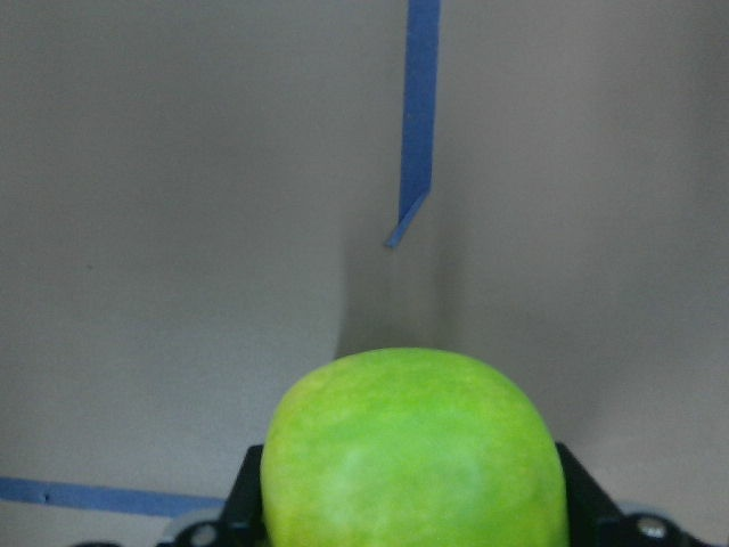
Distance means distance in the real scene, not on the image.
> Tell me how far it is between pixel column 41, row 81 and pixel column 144, row 465.
Roughly 13.9 cm in a straight line.
> Is it pixel column 144, row 465 or pixel column 526, row 112 that's farther from the camera?
My answer is pixel column 144, row 465.
> What distance is pixel column 414, row 359 from the camera at?
Somewhere near 15.4 cm.
> Distance, pixel column 414, row 359 to pixel column 489, row 364?
They're about 3.2 cm apart.
> Tell me the distance from the viewpoint to pixel column 623, row 463.
Maybe 17.0 cm.
